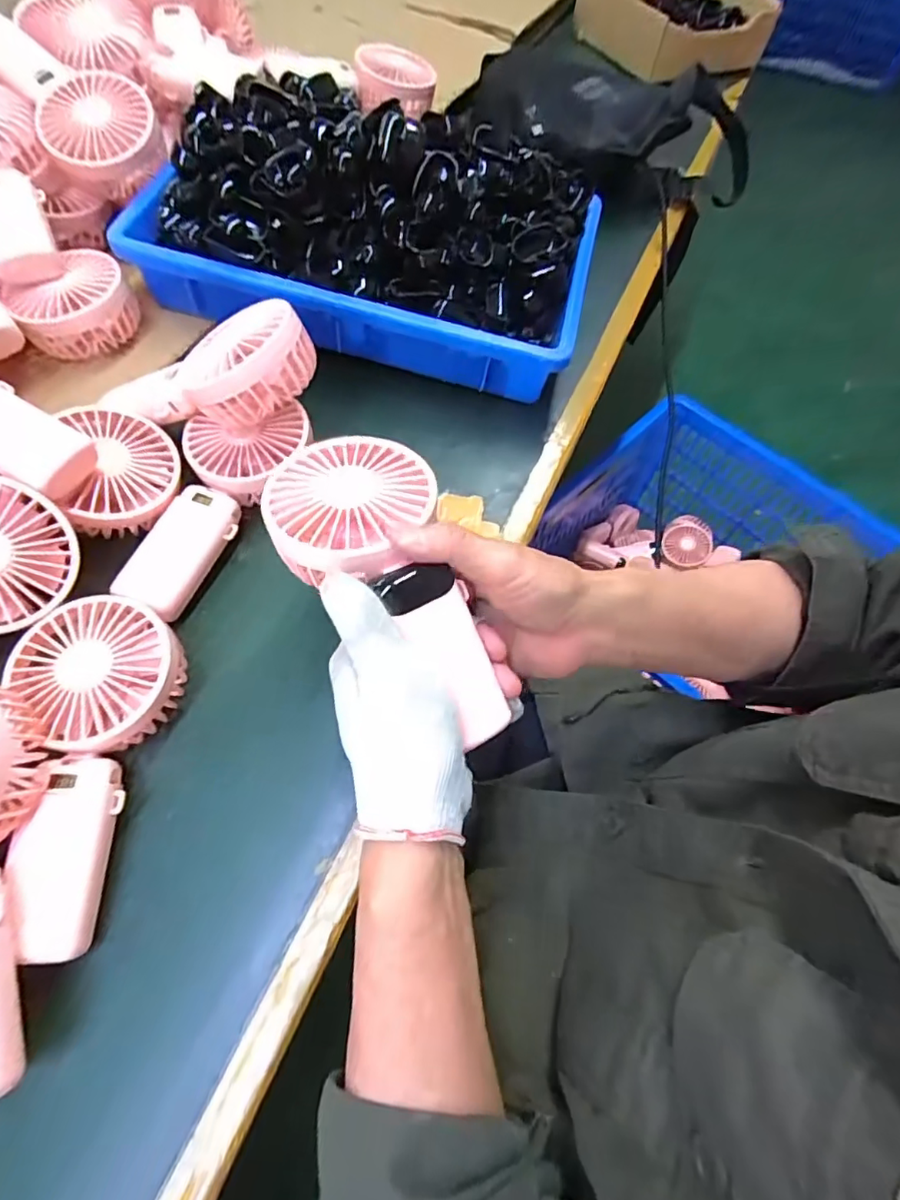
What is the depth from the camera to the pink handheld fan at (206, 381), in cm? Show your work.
Edges: (108, 410), (286, 301)
Physical span parallel to the image plane ≈ 14.3 cm
Span in the image = sqrt((286 - 108)^2 + (410 - 301)^2) = 209 px
Focal length ≈ 540 px
Depth = focal length * physical span / span in the image = 540 * 14.3 / 209 = 36.9 cm
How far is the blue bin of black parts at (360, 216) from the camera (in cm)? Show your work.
Edges: (110, 225), (574, 348)
Physical span parallel to the image plane ≈ 40.4 cm
Span in the image = sqrt((574 - 110)^2 + (348 - 225)^2) = 480 px
Depth = focal length * physical span / span in the image = 540 * 40.4 / 480 = 45.5 cm
